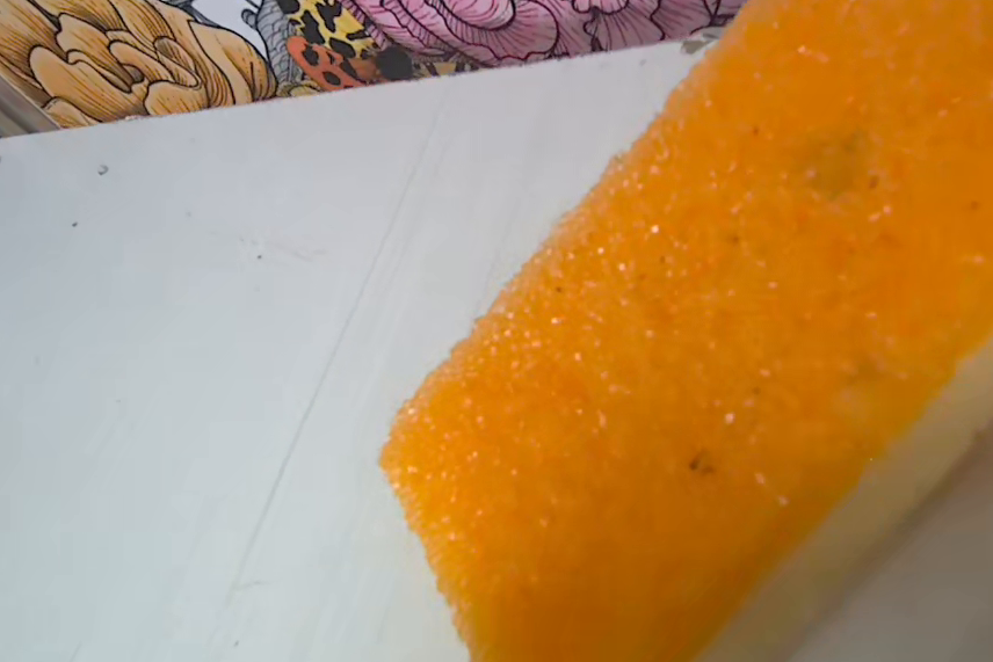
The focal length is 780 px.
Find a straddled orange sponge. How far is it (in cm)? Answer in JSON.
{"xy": [907, 176], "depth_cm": 10.7}
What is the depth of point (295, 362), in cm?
18.5
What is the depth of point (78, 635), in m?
0.166
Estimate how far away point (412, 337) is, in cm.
17.4
